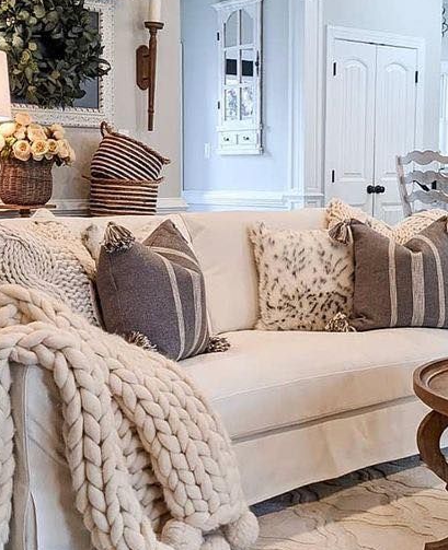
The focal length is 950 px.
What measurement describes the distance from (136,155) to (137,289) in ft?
6.05

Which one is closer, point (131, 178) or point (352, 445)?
point (352, 445)

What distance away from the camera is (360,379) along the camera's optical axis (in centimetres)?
307

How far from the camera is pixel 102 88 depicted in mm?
4811

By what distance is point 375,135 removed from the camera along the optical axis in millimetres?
7396

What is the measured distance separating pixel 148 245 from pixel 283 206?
13.1 feet

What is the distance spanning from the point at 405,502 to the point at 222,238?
47.7 inches

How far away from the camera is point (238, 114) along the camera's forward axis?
291 inches

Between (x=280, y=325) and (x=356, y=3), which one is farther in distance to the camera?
(x=356, y=3)

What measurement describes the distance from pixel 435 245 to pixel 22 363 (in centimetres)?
188

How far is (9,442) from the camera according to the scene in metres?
2.29

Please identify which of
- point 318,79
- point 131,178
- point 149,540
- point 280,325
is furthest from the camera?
point 318,79

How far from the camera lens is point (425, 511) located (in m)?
2.95

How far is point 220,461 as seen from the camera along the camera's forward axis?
246 cm

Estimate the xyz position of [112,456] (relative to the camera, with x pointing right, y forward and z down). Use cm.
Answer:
(-27, 230, 44)

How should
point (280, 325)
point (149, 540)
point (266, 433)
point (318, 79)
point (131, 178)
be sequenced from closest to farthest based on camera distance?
point (149, 540), point (266, 433), point (280, 325), point (131, 178), point (318, 79)

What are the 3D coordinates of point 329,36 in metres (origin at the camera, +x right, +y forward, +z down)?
(0.76, 6.99, -1.72)

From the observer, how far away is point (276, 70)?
707 cm

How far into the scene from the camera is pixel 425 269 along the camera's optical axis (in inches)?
139

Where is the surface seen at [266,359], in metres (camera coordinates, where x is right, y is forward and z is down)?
(0.13, 2.94, 0.26)

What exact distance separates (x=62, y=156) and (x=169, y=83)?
1.10 metres

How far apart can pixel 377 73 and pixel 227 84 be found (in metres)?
1.15

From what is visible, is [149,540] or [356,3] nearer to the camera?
[149,540]
